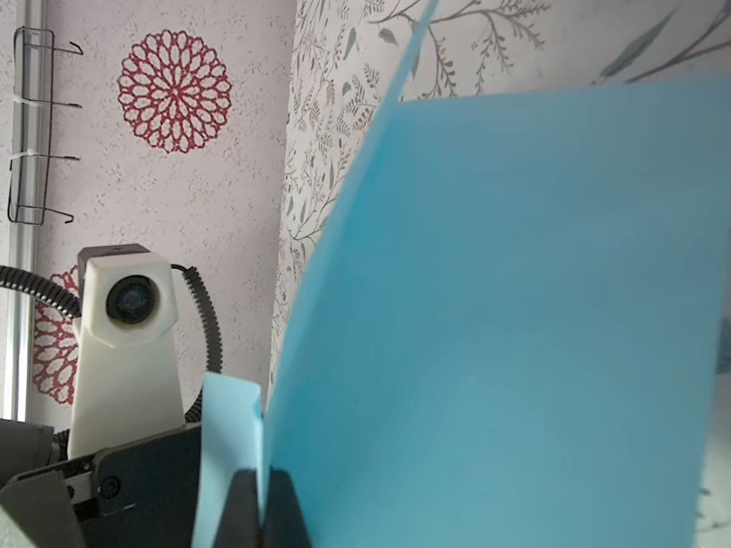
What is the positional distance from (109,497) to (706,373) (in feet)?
0.660

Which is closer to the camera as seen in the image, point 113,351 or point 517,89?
point 113,351

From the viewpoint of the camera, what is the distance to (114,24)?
564 millimetres

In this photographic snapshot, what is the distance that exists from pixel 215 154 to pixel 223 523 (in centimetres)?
64.9

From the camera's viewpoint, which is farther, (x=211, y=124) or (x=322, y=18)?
(x=211, y=124)

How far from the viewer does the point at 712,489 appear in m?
0.162

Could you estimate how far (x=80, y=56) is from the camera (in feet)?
1.806

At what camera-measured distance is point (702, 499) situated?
6.44 inches

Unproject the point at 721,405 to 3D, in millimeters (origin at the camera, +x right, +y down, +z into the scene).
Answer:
(99, 35, 159)

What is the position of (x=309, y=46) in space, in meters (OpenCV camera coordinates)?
(-0.070, -0.264, 0.536)

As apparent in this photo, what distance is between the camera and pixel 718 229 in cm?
15.9

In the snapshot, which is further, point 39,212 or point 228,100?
point 228,100

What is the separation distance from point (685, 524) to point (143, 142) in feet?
2.168

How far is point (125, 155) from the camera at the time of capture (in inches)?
23.52

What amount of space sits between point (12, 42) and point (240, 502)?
0.707 metres

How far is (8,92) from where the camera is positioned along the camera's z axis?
512 mm

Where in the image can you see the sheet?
[492,337]

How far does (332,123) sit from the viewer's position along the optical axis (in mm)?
456
